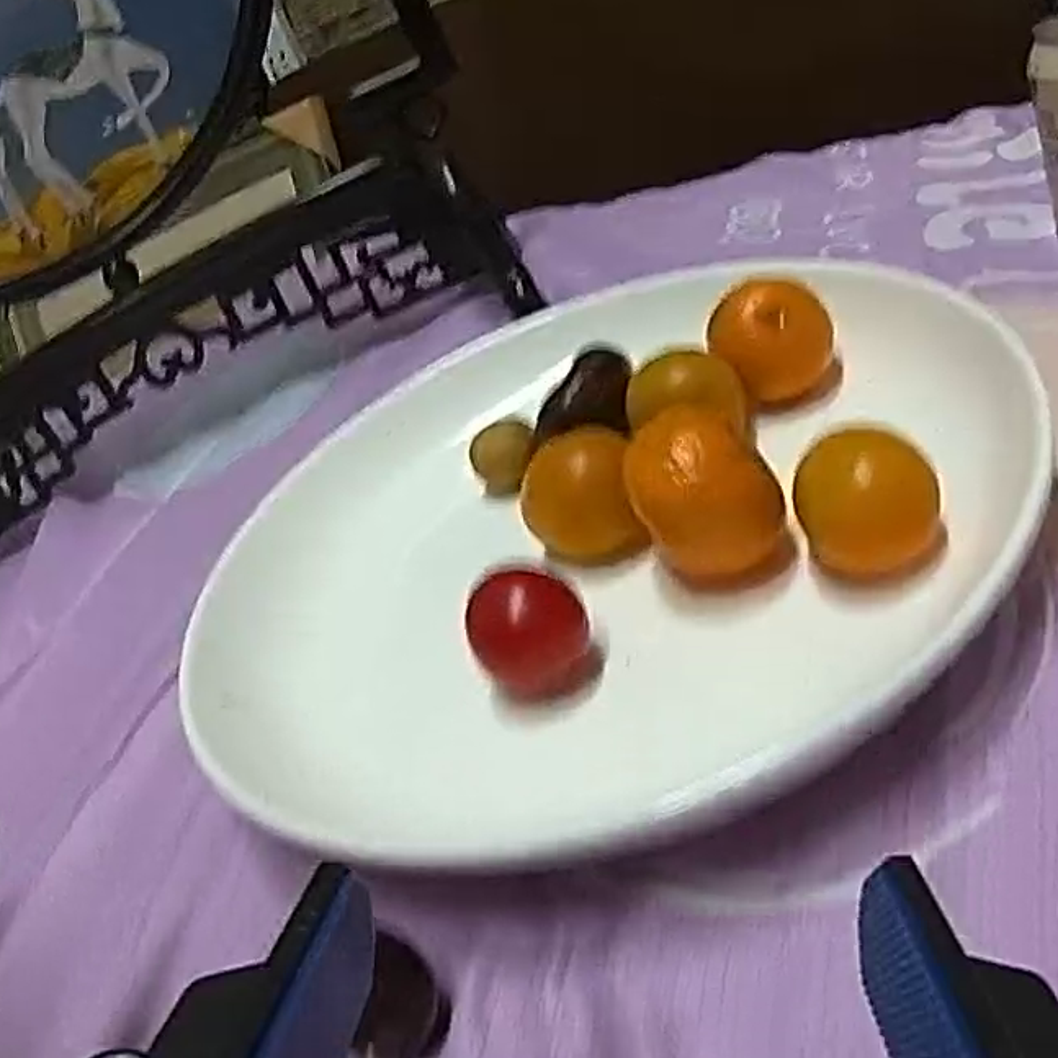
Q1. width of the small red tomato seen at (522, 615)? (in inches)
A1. 1.2 inches

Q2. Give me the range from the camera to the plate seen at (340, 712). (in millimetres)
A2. 281 millimetres

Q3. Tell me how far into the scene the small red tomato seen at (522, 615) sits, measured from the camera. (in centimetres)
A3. 24.8 centimetres

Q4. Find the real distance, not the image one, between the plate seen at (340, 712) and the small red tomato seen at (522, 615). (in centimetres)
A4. 7.0 centimetres

